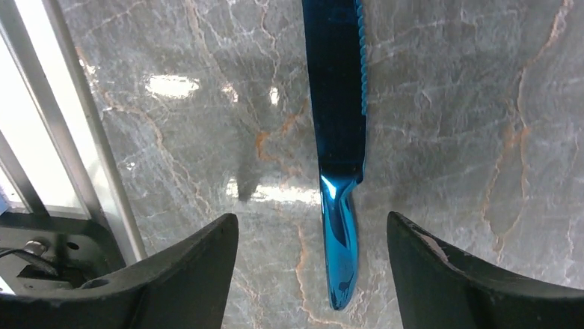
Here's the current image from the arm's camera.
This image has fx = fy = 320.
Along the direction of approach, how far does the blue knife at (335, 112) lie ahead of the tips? I'd say 17 millimeters.
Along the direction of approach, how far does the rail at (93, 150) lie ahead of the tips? I'd say 20 millimeters.
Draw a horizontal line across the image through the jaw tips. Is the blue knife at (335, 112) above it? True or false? True.
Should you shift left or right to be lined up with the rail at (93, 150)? The answer is left.
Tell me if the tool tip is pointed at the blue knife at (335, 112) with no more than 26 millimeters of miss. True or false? False.
